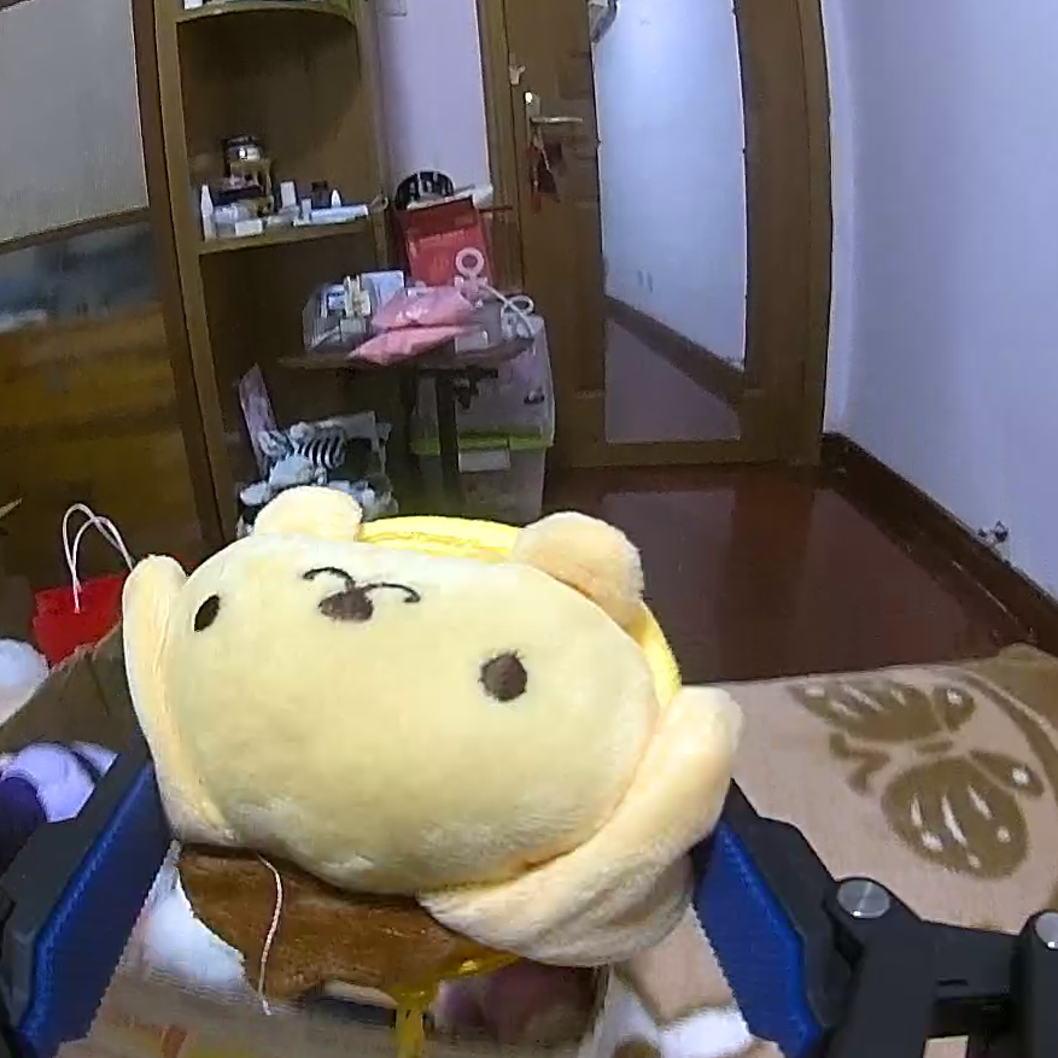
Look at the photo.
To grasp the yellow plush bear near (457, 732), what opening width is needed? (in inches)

2.0 inches

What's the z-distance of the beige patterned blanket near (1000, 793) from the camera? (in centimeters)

28.9 centimeters

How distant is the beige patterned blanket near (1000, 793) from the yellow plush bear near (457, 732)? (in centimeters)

37.7 centimeters

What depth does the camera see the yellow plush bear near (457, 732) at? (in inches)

3.5 inches

